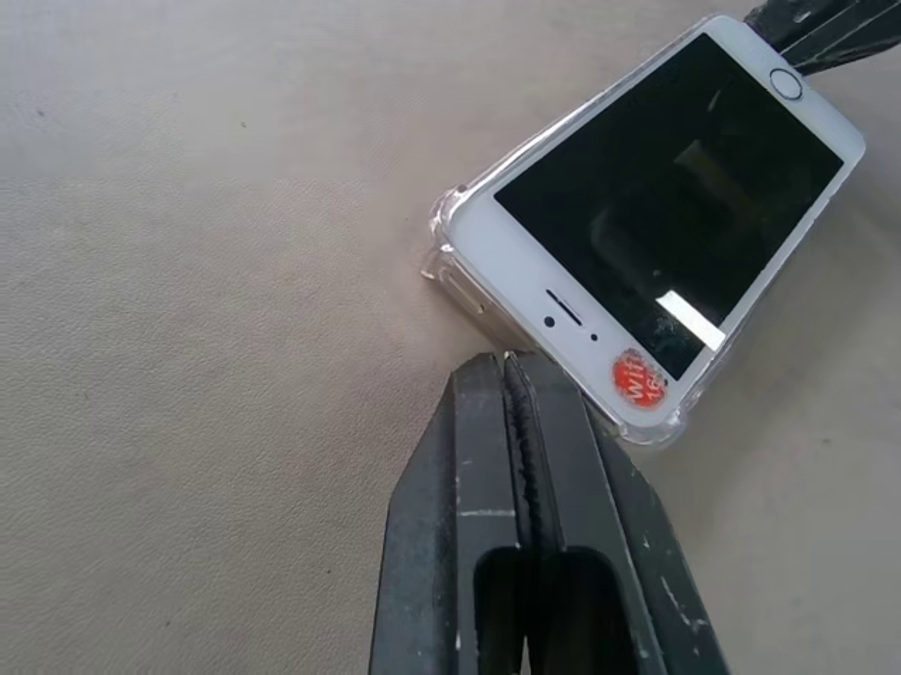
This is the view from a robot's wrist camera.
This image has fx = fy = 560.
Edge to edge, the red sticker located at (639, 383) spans 1.2 cm.
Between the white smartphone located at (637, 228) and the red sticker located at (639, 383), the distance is 3.4 cm.
